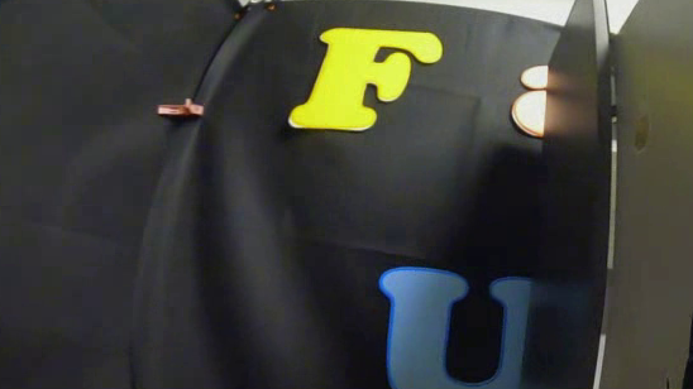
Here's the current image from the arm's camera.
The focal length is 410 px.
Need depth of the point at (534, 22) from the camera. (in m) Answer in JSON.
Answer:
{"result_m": 0.844}
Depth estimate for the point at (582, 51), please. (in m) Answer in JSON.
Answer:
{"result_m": 0.418}
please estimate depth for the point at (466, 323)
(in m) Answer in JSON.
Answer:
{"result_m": 0.642}
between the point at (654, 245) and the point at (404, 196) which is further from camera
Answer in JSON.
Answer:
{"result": "point at (404, 196)"}
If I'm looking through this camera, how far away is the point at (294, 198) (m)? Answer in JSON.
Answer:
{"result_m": 0.767}
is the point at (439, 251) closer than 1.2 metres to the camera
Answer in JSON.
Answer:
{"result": true}
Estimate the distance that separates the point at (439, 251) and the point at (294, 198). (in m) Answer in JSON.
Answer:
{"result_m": 0.294}
